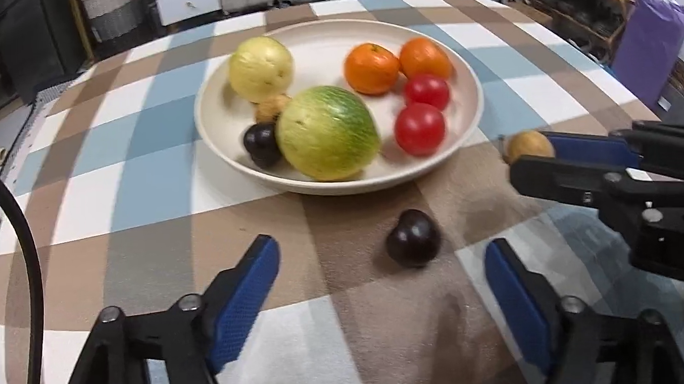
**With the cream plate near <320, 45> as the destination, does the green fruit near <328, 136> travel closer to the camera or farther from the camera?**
farther

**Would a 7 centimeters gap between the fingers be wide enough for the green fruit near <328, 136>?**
yes

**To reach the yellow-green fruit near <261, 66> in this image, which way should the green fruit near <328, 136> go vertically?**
up

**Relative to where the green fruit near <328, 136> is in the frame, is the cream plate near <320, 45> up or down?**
up

